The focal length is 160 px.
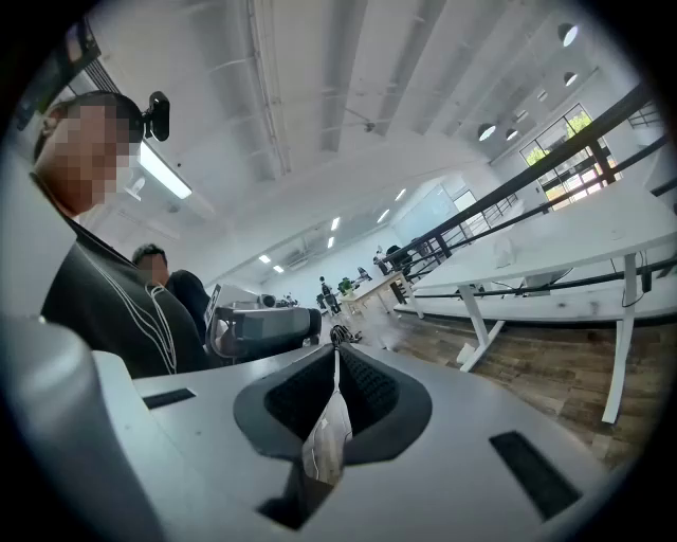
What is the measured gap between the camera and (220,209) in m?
2.818

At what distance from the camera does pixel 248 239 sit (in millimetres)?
2917

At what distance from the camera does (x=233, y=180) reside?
2496 mm

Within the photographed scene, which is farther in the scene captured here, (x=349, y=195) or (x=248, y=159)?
(x=349, y=195)

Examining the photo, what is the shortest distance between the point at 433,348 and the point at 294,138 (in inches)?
153.41

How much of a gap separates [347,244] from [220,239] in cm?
464.4

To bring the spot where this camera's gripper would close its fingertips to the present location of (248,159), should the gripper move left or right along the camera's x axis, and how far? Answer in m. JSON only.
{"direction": "left", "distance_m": 1.616}

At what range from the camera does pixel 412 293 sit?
222.8cm

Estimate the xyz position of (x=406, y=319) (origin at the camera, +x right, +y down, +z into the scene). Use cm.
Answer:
(115.1, 87.3, 253.4)

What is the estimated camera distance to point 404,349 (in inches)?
69.09

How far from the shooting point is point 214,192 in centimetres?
241.3

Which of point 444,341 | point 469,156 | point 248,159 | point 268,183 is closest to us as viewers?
point 444,341

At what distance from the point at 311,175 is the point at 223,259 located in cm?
257.2

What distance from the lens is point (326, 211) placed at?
3.265 meters

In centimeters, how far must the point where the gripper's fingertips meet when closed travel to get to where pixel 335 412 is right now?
181.9

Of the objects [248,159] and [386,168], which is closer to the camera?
[248,159]

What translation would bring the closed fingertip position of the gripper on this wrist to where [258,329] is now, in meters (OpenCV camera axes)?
(-0.079, 0.013, 0.048)

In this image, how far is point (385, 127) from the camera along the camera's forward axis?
3.304 metres

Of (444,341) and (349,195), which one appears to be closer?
(444,341)

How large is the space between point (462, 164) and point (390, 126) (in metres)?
2.939

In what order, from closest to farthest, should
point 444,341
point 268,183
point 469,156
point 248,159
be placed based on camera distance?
1. point 444,341
2. point 248,159
3. point 268,183
4. point 469,156

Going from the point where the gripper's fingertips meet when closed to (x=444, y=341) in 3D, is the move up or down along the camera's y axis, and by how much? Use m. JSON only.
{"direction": "down", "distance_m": 0.720}

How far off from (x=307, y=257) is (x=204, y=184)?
14.652 feet

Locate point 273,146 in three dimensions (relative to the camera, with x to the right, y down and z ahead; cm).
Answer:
(-112.4, -208.0, 224.9)

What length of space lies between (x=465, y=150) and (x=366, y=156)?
14.101ft

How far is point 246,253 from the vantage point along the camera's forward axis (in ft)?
9.517

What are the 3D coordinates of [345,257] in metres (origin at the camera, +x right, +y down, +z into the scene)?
(0.258, -0.409, 6.454)
